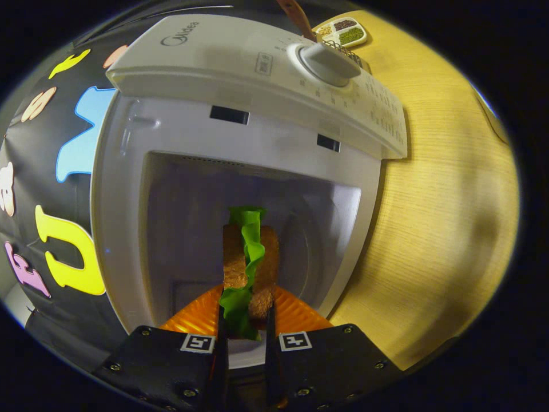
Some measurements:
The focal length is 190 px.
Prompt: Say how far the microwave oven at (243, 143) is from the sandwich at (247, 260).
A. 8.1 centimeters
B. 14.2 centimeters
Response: A

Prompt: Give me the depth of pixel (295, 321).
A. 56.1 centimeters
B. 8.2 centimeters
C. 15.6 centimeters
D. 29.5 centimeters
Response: B

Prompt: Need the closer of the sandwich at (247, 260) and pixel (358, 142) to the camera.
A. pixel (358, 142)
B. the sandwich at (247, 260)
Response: B

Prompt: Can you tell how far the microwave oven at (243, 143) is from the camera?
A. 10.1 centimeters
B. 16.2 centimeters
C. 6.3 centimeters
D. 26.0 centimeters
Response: A

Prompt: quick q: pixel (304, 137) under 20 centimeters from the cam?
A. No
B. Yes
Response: B

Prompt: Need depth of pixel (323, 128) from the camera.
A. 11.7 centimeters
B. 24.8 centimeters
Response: A

